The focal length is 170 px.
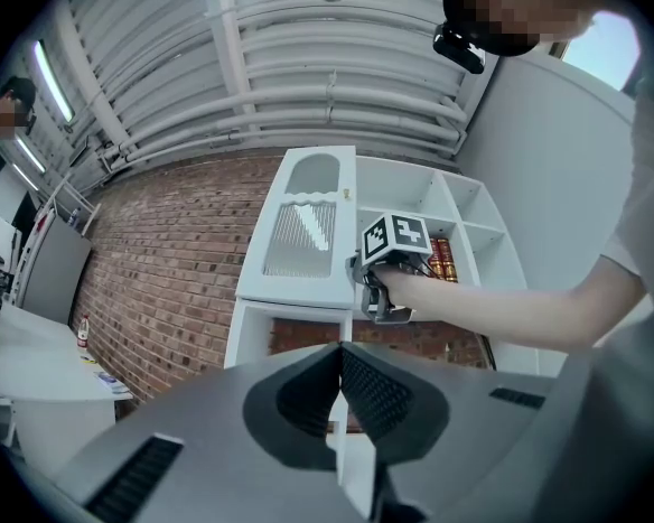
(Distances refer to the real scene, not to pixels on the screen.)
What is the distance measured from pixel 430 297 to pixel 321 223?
36.4 centimetres

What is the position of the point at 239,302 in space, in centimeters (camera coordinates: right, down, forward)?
(-22.5, 10.6, 40.4)

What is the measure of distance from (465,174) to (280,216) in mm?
1571

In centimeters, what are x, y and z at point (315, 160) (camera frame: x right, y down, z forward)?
(-5.3, -42.4, 64.8)

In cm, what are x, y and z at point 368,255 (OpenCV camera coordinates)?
(6.2, -0.8, 24.4)

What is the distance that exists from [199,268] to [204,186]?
0.71 m

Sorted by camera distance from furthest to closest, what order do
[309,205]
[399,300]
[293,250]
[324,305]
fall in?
[309,205], [293,250], [324,305], [399,300]

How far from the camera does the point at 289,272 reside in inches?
16.90

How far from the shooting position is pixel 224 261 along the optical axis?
799mm

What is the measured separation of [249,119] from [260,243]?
1.22m

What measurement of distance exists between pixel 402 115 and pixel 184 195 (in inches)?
75.18

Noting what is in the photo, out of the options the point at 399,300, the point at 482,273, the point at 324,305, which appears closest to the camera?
the point at 399,300

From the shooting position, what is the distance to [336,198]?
519 mm

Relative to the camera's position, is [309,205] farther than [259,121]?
No

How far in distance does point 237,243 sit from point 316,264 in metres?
0.61

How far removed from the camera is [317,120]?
1000 mm

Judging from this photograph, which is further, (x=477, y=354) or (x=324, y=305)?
(x=477, y=354)

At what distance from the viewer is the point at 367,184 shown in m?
0.77

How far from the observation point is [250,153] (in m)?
1.23

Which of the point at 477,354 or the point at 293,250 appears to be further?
the point at 477,354

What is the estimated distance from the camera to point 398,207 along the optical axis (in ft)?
2.74

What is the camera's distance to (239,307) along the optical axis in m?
0.40

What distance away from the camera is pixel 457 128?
892 millimetres
